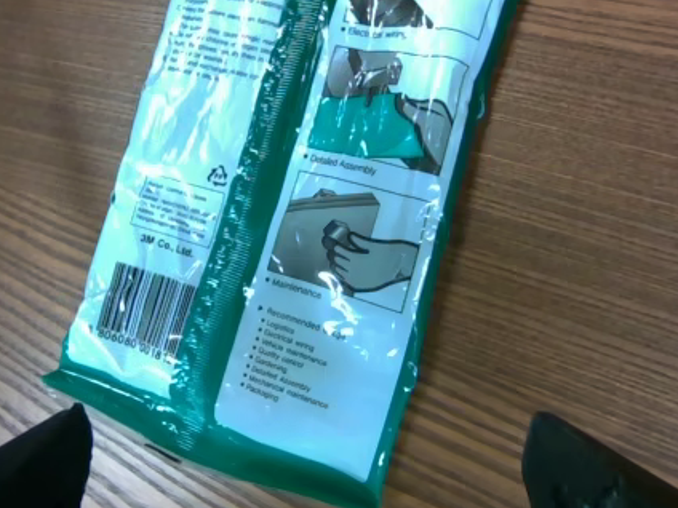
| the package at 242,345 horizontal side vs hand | left |
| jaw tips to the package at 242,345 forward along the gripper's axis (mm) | 87 |
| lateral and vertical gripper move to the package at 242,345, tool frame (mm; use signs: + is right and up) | [-24, -42] |
